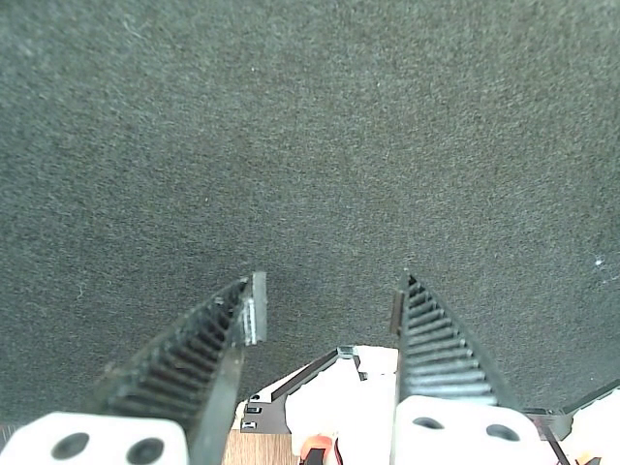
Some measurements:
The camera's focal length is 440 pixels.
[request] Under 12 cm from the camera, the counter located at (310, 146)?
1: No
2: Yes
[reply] 1
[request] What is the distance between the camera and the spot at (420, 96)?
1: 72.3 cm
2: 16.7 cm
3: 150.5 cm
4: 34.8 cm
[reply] 2
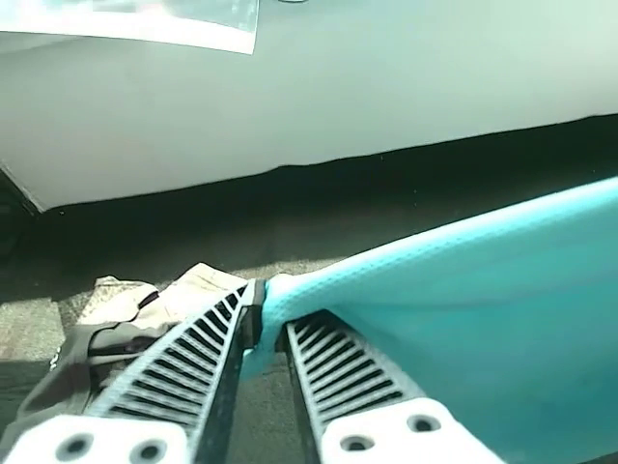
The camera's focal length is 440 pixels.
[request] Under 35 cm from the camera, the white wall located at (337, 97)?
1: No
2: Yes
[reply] 1
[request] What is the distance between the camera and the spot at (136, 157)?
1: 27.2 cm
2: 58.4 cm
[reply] 2
